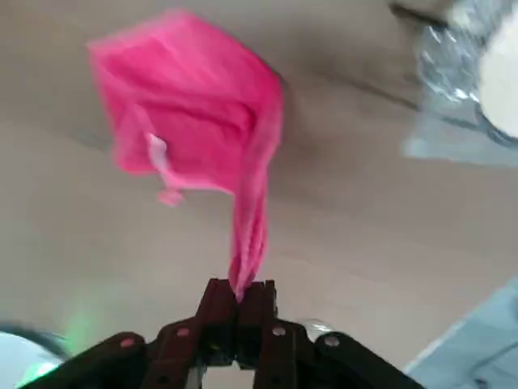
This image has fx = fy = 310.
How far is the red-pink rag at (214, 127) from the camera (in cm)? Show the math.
Actual span ≈ 16.1 cm
Endpoints: (161, 175), (275, 73)
Span in pixels = sqrt((275 - 161)^2 + (175 - 73)^2) = 153 px
Depth = focal length * actual span / span in pixels = 310 * 16.1 / 153 = 32.6 cm
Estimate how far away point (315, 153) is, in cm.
32.3
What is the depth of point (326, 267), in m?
0.411
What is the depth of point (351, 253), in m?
0.394
